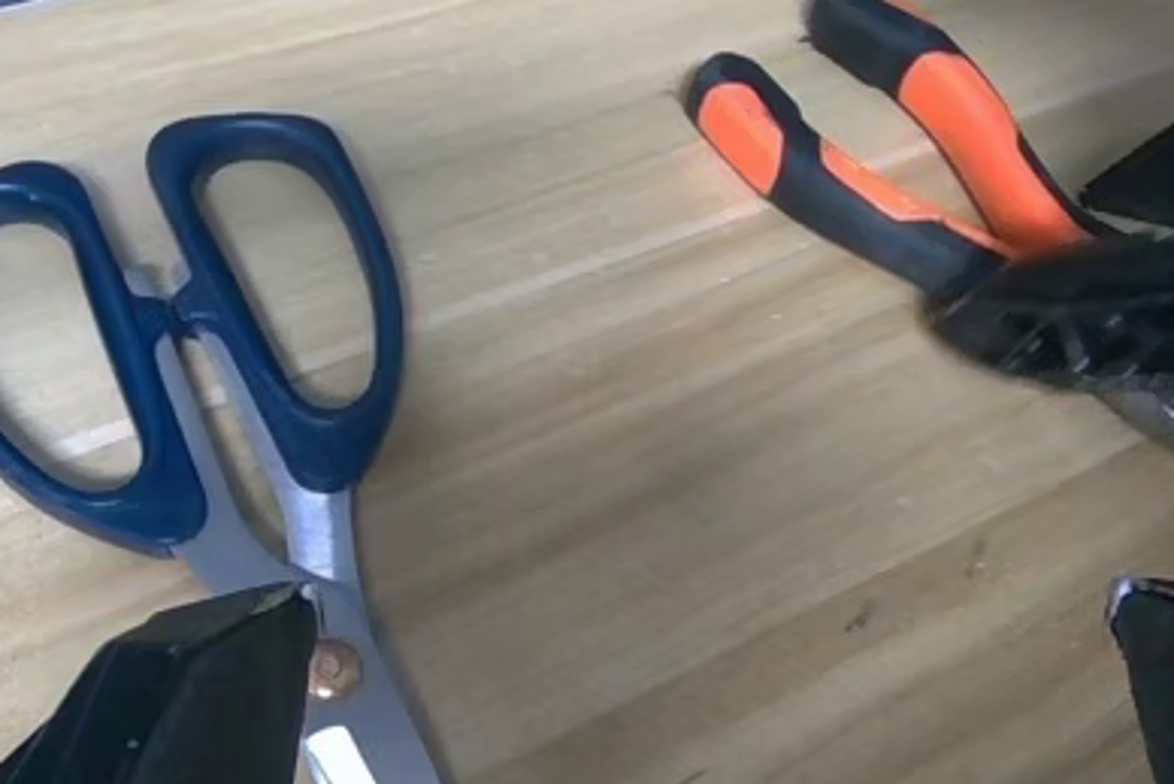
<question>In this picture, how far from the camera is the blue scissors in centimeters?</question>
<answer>18.4 cm.</answer>
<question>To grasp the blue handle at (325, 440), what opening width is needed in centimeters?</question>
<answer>3.9 cm.</answer>
